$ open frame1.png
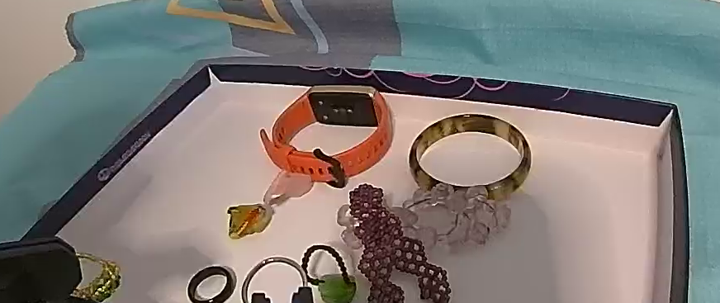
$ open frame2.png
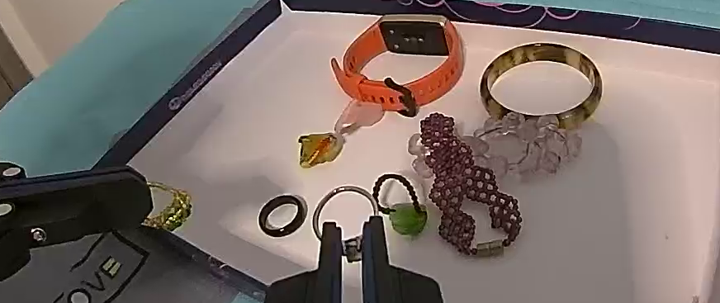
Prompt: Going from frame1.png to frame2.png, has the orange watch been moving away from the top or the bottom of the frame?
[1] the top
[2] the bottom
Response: [2]

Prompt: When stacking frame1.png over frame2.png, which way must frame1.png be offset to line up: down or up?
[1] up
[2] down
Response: [1]

